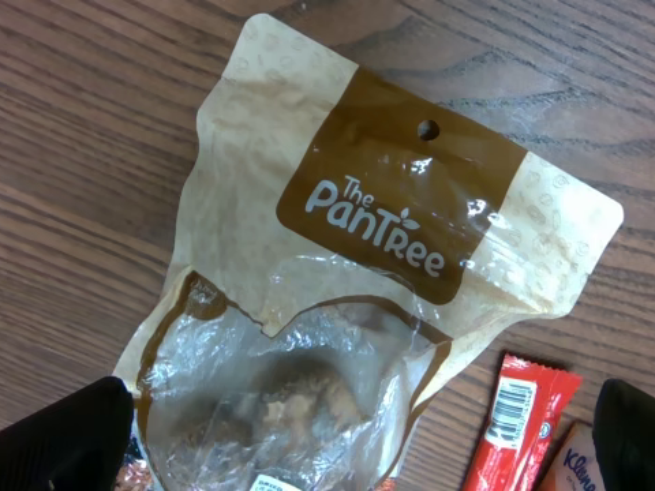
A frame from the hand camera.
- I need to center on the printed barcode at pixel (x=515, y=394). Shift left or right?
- Right.
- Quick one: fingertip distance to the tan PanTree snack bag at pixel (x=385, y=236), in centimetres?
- 7.0 centimetres.
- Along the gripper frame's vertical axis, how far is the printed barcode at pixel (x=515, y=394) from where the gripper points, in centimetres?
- Down by 6.8 centimetres.
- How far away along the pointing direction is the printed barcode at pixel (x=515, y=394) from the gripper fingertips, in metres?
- 0.071 metres.
